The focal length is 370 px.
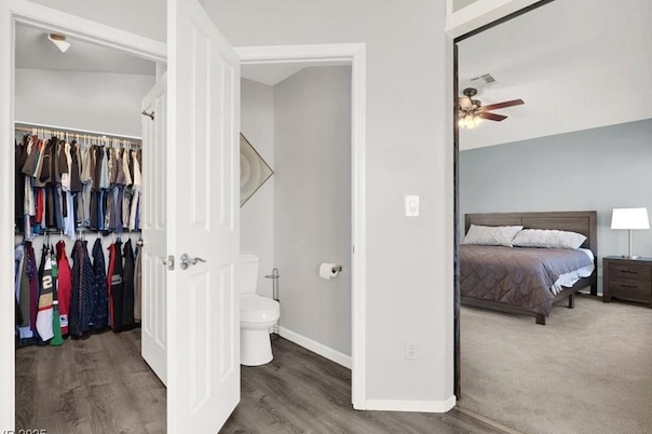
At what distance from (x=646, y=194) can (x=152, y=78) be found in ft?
14.6

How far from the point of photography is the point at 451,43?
2138 mm

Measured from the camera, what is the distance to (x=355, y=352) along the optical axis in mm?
2169

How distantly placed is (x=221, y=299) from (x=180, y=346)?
0.44 m

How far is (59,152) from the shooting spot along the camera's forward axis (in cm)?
337

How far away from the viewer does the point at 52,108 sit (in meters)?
3.58

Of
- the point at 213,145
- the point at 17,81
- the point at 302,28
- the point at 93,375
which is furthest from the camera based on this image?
the point at 17,81

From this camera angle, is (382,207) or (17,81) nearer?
(382,207)

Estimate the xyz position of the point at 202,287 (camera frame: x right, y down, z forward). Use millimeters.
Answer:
(-582, 334, 1733)

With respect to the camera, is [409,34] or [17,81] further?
[17,81]

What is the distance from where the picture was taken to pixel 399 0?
2128 mm

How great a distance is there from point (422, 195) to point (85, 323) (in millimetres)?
3361

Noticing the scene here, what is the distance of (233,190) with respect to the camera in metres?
2.17

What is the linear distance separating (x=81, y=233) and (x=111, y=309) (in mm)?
807

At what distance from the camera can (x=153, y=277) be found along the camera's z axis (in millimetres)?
2667

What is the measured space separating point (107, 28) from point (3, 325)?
150 cm

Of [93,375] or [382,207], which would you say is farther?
[93,375]

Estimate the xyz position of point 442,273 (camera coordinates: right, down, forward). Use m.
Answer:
(0.67, 0.32, 2.08)

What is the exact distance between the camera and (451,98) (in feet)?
7.04

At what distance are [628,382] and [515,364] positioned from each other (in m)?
0.65

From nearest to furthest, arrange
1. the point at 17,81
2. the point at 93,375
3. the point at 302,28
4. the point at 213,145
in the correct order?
the point at 213,145 < the point at 302,28 < the point at 93,375 < the point at 17,81

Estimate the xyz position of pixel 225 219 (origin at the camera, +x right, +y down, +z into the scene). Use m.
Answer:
(-0.55, 0.02, 2.02)

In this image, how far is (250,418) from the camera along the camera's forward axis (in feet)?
6.67
